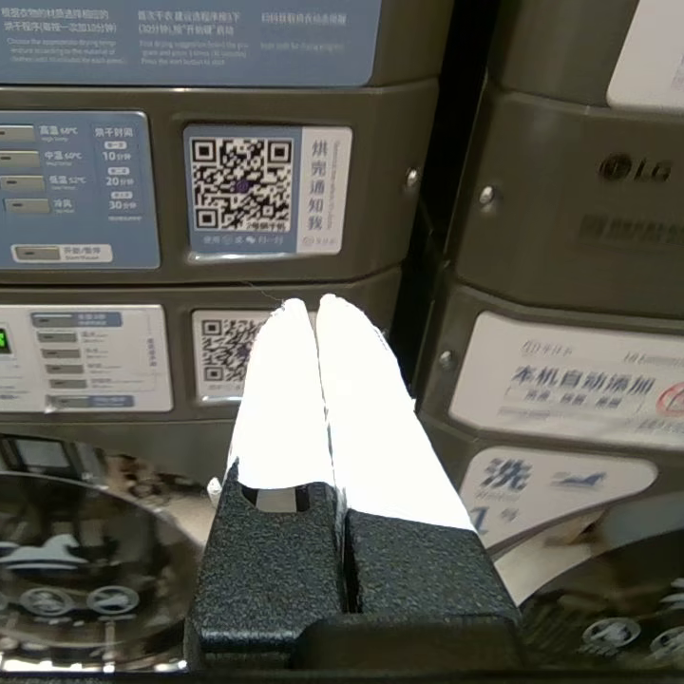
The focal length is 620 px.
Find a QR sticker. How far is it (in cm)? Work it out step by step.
Location: (241, 164)
Edge pixels: (192, 183), (292, 185)
Apparent span = √((292 - 192)² + (185 - 183)²) = 100 px
True span ≈ 6.1 cm
Depth = focal length × true span / apparent span = 620 × 6.1 / 100 = 37.8 cm
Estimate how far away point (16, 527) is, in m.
0.62
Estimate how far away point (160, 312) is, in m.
0.44
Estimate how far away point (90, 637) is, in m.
0.75
